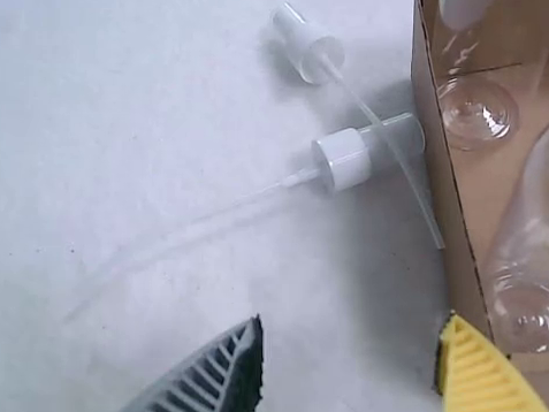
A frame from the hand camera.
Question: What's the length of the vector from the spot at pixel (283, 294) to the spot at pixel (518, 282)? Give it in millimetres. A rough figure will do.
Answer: Approx. 70 millimetres

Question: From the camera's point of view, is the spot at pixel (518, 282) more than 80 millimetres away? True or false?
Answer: True

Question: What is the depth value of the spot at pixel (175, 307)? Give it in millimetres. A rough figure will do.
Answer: Approx. 167 millimetres

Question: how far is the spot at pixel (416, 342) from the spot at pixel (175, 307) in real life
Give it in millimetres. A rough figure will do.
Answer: Approx. 76 millimetres

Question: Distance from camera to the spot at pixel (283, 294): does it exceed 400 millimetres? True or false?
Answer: False

